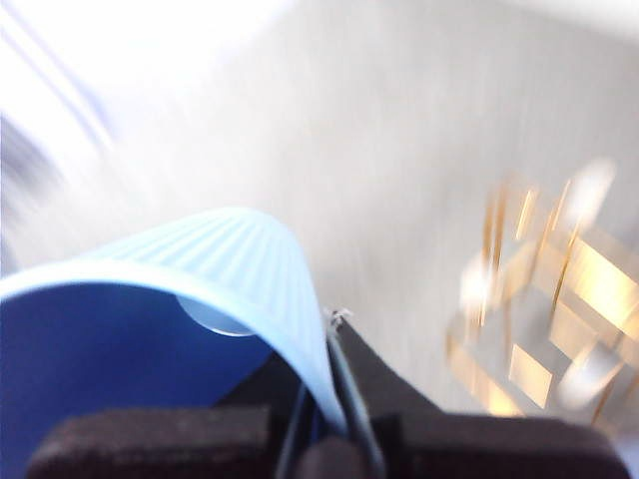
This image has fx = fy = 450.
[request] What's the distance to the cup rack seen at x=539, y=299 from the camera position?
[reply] approximately 448 millimeters
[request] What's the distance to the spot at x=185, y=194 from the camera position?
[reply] approximately 651 millimeters
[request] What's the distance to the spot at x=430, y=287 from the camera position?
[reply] approximately 484 millimeters
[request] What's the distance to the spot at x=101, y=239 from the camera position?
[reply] approximately 643 millimeters
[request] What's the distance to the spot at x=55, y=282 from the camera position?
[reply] approximately 91 millimeters
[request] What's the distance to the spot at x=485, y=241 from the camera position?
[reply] approximately 495 millimeters
